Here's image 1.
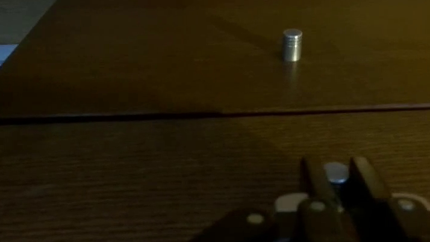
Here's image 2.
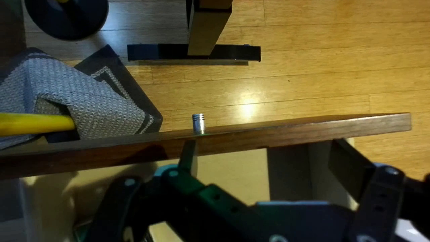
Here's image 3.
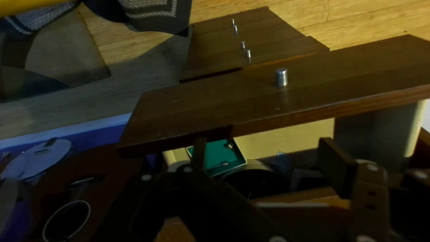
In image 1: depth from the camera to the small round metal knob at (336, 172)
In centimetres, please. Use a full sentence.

The range from the camera to the small round metal knob at (336, 172) is 16 cm.

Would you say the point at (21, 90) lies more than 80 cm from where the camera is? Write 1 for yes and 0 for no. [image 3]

1

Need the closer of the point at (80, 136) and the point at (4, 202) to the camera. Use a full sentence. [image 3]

Between the point at (4, 202) and the point at (80, 136), the nearer to the camera turns out to be the point at (4, 202).

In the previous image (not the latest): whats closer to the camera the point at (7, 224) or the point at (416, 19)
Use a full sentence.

Comparing how far the point at (7, 224) and the point at (416, 19) are from the camera, the nearer is the point at (7, 224).

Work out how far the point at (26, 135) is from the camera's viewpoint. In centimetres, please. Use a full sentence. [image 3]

The estimated depth of the point at (26, 135) from the camera is 156 cm.

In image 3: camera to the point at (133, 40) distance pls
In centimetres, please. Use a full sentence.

In camera coordinates, the point at (133, 40) has a depth of 124 cm.

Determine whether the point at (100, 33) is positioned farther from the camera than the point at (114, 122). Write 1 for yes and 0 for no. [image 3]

0

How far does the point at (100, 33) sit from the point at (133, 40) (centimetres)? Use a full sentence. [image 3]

The straight-line distance between the point at (133, 40) and the point at (100, 33) is 16 cm.

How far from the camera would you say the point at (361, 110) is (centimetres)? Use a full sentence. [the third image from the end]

Measured from the camera, the point at (361, 110) is 22 cm away.

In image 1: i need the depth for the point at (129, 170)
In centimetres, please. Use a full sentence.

In camera coordinates, the point at (129, 170) has a depth of 19 cm.

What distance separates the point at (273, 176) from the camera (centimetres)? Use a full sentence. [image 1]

The point at (273, 176) appears at a camera distance of 18 cm.

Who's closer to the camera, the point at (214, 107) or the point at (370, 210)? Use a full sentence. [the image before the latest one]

Weighing the point at (214, 107) against the point at (370, 210) for camera distance, the nearer is the point at (370, 210).

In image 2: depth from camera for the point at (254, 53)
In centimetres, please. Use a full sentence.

The camera is separated from the point at (254, 53) by 116 cm.

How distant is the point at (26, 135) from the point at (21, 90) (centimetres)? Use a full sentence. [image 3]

distance from the point at (21, 90) to the point at (26, 135) is roughly 34 cm

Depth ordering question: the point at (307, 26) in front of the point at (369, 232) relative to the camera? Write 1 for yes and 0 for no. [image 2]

0

